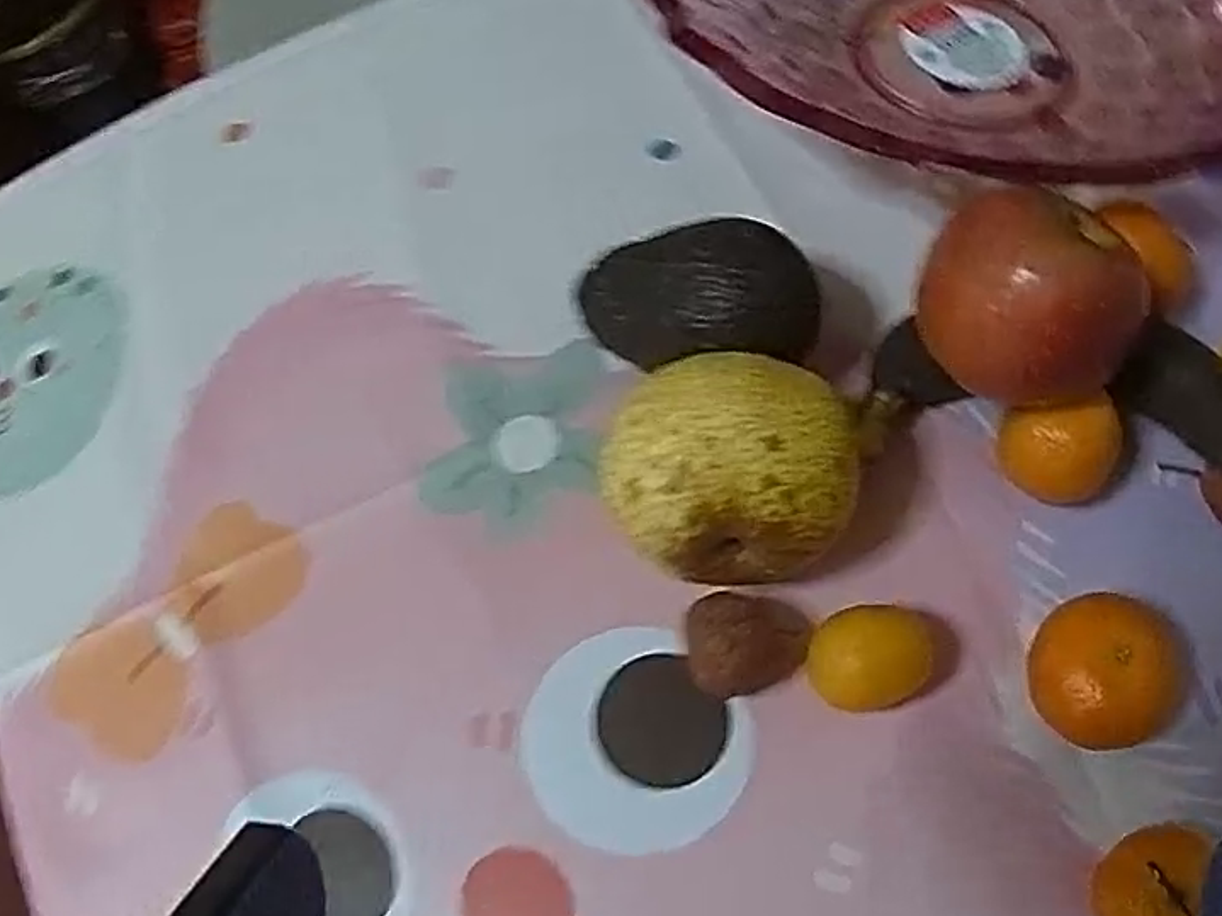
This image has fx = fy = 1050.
- After turning this image a quarter turn counterclockwise, is the dark avocado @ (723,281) below or above the smaller orange @ (1148,879)?
[A] above
[B] below
- B
- If the image were displayed upside down on a monitor, which of the smaller orange @ (1148,879) or the dark avocado would a viewer see further up the screen?
[A] the dark avocado
[B] the smaller orange
- B
- If the smaller orange @ (1148,879) and the dark avocado were packed into a tray keeping their left-to-right order from the photo, which end would the smaller orange @ (1148,879) go in, right or left?
[A] left
[B] right
- B
